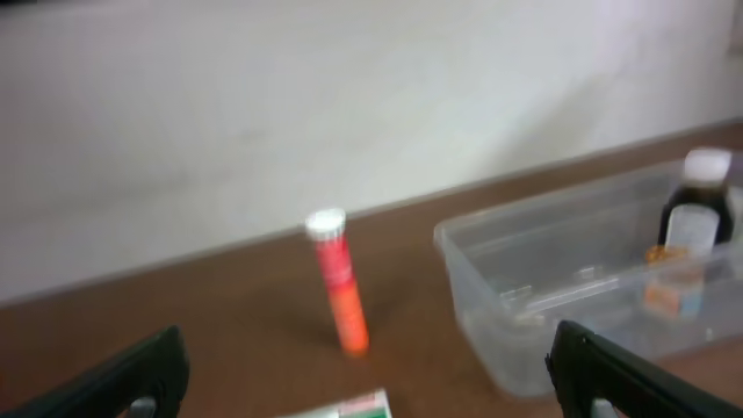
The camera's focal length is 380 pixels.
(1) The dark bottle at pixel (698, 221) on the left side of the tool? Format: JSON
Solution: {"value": false}
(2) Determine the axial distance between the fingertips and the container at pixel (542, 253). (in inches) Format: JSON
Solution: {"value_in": 9.9}
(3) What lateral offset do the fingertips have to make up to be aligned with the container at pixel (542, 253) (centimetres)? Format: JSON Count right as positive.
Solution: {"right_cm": 17.2}
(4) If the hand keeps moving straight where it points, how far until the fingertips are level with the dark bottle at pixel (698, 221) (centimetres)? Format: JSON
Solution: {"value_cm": 24.2}
